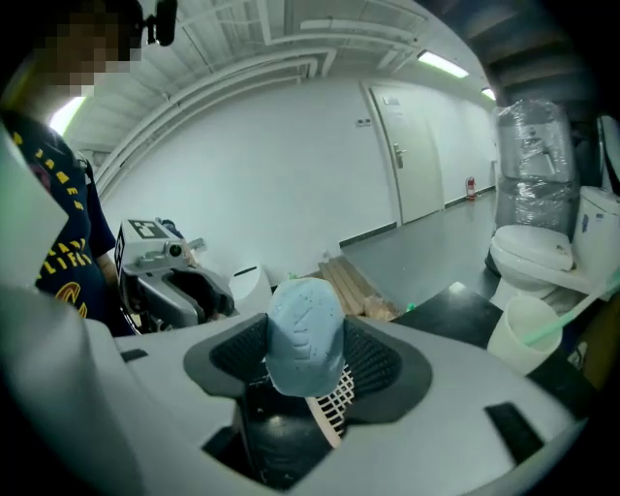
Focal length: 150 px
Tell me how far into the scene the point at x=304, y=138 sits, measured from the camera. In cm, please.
The depth is 149.8 centimetres.
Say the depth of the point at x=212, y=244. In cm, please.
178.0 centimetres.
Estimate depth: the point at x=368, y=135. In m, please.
1.533 metres or so.
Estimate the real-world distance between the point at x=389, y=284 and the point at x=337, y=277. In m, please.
Somewhere around 0.605 metres.
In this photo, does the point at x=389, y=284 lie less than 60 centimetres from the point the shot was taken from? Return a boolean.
false
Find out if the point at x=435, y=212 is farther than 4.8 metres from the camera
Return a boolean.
false
